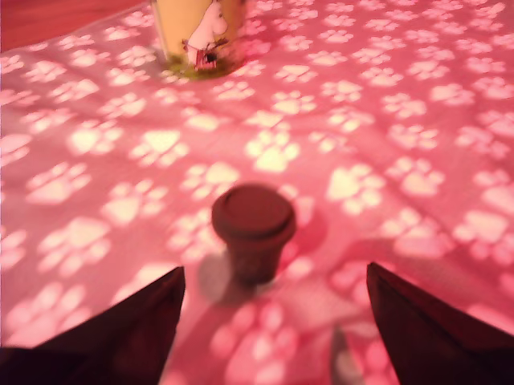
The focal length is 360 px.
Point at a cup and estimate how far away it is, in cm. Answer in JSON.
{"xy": [254, 218], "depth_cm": 14.2}
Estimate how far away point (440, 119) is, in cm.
26.3
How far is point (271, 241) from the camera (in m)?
0.14
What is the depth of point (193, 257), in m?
0.18
